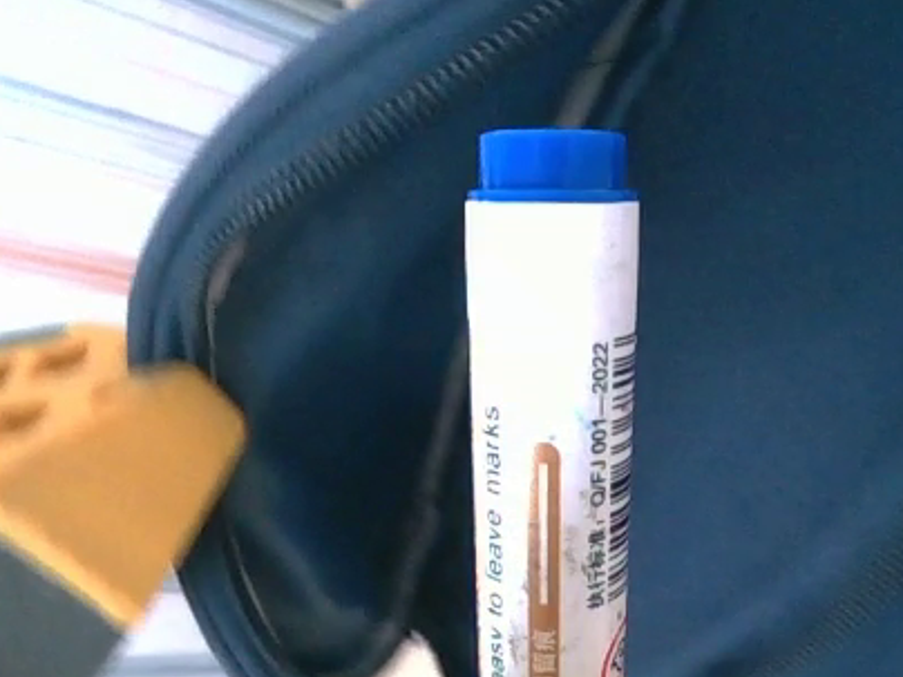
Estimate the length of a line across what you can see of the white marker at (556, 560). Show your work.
Actual size ≈ 1.3 cm
Opposite edges: (477, 560), (626, 560)
Size in pixels = 626 - 477 = 149 px
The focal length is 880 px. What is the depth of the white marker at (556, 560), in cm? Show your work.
Distance from the camera = focal length × actual size / size in pixels = 880 × 1.3 / 149 = 7.7 cm
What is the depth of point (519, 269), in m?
0.067
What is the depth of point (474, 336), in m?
0.072
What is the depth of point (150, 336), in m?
0.139
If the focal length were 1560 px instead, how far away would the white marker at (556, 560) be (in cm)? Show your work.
Distance from the camera = focal length × actual size / size in pixels = 1560 × 1.3 / 149 = 13.6 cm
